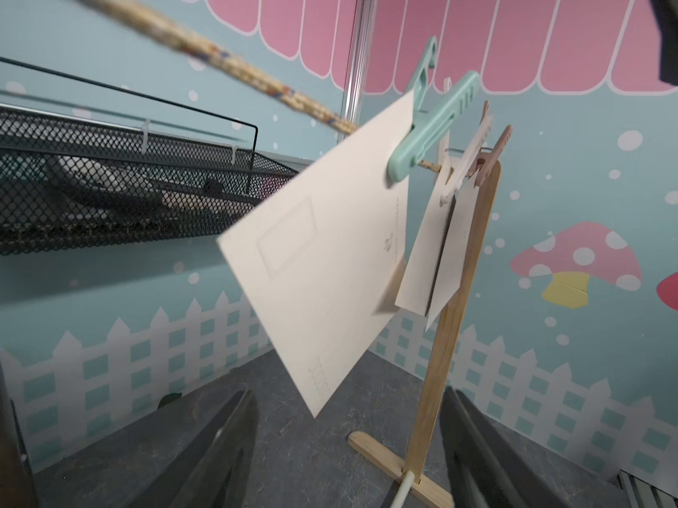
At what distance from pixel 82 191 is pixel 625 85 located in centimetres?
76.7

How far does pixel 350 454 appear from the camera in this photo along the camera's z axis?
1.588ft

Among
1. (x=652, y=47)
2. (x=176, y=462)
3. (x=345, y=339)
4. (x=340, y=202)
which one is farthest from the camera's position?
(x=652, y=47)

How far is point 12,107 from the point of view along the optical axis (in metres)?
0.296

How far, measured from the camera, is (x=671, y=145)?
1.436ft

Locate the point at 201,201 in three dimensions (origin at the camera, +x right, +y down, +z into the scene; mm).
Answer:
(-173, -63, 363)

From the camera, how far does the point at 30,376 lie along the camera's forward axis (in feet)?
1.283

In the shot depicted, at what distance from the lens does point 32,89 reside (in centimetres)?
32.5

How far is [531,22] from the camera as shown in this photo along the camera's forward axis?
51.9cm

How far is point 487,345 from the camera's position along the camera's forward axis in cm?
64.8

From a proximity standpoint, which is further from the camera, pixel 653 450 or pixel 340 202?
pixel 653 450

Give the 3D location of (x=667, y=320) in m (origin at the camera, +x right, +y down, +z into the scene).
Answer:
(0.563, 0.107, 0.471)

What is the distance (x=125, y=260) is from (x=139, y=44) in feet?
0.963

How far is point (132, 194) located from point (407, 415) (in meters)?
0.584

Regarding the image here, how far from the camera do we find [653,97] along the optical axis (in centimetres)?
44.2

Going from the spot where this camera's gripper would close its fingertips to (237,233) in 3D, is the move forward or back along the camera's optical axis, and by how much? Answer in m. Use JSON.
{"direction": "back", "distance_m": 0.026}

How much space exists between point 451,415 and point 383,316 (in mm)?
107

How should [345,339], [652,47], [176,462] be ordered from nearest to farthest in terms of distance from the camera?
1. [176,462]
2. [345,339]
3. [652,47]

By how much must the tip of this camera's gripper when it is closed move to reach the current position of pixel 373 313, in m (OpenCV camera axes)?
(0.019, -0.013, 0.082)

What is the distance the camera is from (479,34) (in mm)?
571

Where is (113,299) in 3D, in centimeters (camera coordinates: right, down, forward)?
(-34.7, 6.6, 45.1)

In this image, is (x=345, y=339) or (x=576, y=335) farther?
(x=576, y=335)

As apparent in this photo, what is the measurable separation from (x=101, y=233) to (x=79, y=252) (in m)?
0.197

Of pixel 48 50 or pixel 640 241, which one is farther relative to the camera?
pixel 640 241

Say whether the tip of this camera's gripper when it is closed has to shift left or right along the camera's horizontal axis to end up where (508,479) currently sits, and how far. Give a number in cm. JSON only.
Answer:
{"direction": "right", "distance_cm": 3.7}

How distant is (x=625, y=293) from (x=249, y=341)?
2.550ft

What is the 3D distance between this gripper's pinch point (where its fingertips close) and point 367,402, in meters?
0.565
